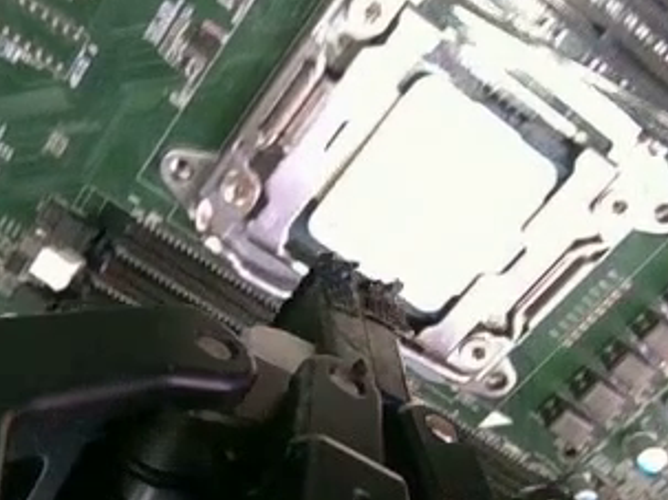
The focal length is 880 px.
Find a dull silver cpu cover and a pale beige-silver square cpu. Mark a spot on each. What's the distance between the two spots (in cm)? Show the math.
Dull silver cpu cover: pixel (613, 177), depth: about 18.8 cm
Pale beige-silver square cpu: pixel (448, 177), depth: about 18.6 cm
Difference in the image plane: about 3.6 cm
Depth difference = 18.8 - 18.6 = 0.2 cm
Straight-line distance = sqrt(difference in the image plane^2 + depth difference^2) = sqrt(3.6^2 + 0.2^2) = 3.6 cm
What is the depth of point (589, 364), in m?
0.22
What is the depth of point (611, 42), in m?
0.18
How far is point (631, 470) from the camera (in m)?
0.23
